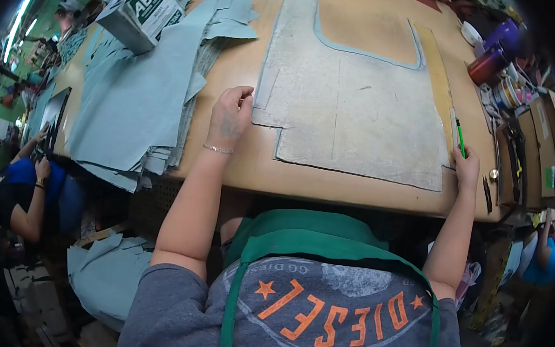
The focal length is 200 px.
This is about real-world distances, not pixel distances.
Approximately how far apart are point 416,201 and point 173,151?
1.557 ft

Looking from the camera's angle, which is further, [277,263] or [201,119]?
[201,119]

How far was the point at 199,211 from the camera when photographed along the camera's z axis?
9.85 inches

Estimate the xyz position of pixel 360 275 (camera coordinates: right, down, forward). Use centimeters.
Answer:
(8.2, 9.9, 16.4)

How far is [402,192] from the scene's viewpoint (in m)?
0.313

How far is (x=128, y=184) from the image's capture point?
12.95 inches

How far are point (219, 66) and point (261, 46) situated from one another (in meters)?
0.104

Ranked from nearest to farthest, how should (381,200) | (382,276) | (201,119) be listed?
(382,276)
(381,200)
(201,119)

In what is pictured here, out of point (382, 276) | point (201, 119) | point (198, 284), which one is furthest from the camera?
point (201, 119)

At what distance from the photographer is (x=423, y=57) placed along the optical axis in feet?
1.119

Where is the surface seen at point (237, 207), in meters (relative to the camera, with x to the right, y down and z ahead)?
(-0.095, 0.081, 0.458)

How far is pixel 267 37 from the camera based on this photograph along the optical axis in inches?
14.79

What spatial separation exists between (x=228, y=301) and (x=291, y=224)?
20.5 cm

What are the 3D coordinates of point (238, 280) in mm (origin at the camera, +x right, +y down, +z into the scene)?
(-34, 96, 156)

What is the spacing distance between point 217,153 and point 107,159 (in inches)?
12.15

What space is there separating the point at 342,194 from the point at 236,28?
1.369 feet

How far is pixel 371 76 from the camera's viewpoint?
13.50 inches

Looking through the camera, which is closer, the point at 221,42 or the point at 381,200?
the point at 381,200

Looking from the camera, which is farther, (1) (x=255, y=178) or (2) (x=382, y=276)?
(1) (x=255, y=178)

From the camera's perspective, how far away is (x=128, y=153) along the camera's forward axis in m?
0.320

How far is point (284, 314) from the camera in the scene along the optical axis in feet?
0.460

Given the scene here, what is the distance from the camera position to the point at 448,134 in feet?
1.040

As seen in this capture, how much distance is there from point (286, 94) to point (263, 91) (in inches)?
1.74
